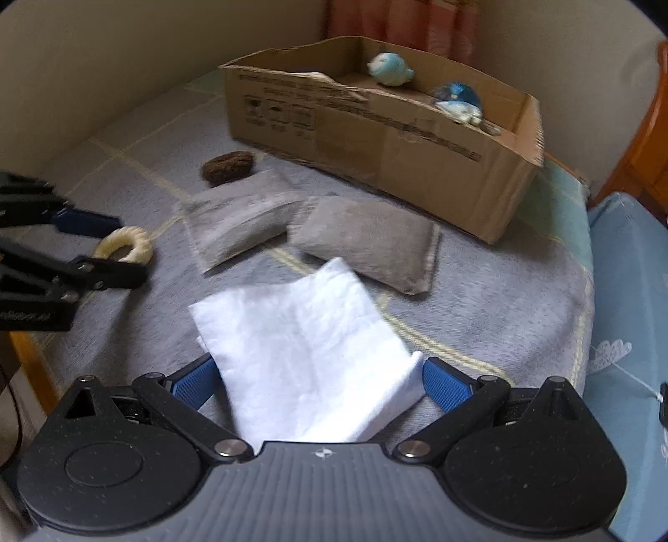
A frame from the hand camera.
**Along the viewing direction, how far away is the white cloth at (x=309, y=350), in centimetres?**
~14.3 cm

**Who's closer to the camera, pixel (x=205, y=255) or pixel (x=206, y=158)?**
Pixel (x=205, y=255)

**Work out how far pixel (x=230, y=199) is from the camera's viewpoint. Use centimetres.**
~19.8 cm

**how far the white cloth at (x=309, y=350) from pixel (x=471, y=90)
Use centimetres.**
~37.8 cm

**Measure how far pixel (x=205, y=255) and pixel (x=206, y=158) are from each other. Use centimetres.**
~11.9 cm

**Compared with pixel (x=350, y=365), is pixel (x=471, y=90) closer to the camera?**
No

